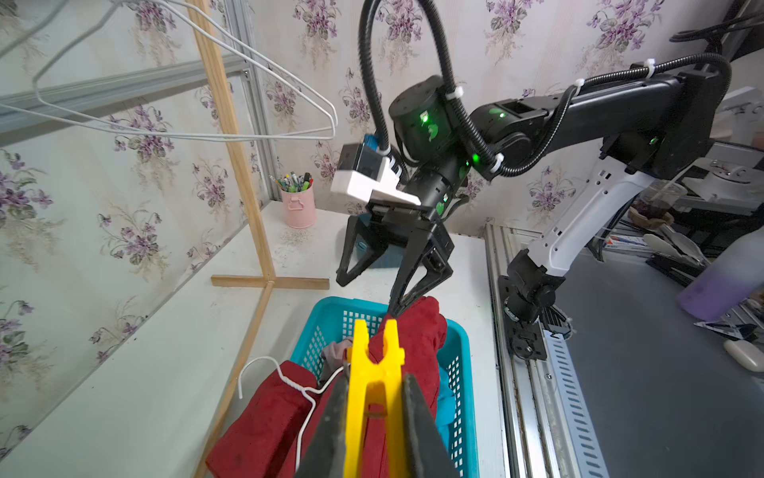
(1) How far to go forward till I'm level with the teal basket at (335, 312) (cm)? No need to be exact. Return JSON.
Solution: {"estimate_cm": 30}
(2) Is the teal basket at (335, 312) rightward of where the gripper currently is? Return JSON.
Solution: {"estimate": false}
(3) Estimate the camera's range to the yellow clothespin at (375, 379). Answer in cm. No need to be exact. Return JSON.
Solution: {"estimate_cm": 9}
